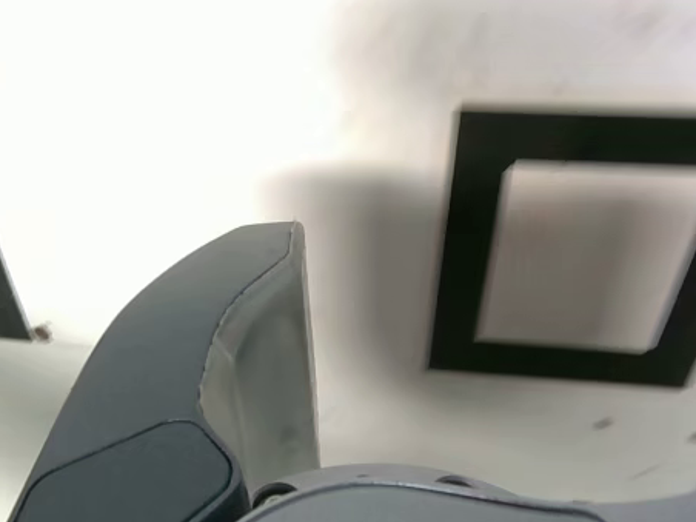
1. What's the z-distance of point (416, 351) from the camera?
Around 235 millimeters.
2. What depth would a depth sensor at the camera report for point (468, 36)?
Its depth is about 172 millimeters.
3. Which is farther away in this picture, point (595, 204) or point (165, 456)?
Looks like point (595, 204).
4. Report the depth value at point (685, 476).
Roughly 258 millimeters.
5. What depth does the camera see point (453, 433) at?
The depth is 257 millimeters.
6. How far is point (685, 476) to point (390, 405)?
Roughly 127 millimeters.
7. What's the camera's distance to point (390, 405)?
It's 251 millimeters away.
